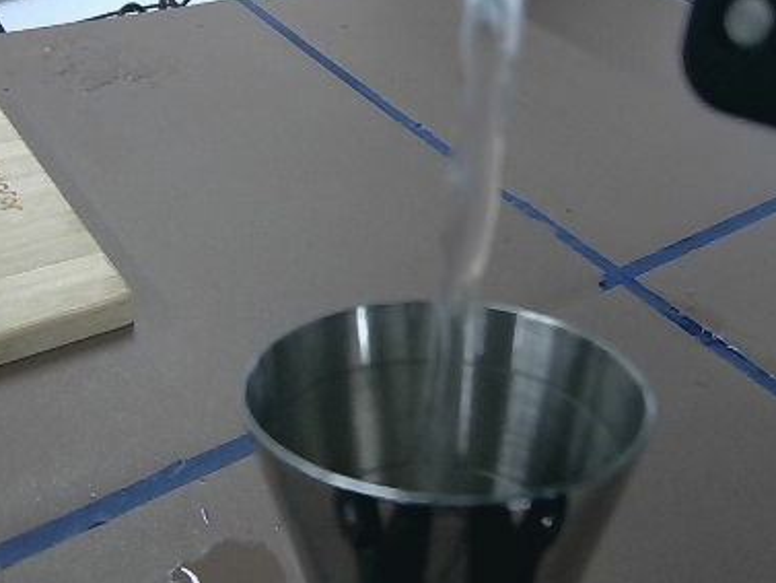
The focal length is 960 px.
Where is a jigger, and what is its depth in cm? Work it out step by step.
Location: (464, 526)
Edge pixels: (274, 492), (618, 492)
Apparent span = 618 - 274 = 344 px
Physical span: about 4.1 cm
Depth = focal length * physical span / apparent span = 960 * 4.1 / 344 = 11.4 cm
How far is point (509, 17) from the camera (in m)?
0.133
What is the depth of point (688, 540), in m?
0.368
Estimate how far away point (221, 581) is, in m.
0.329
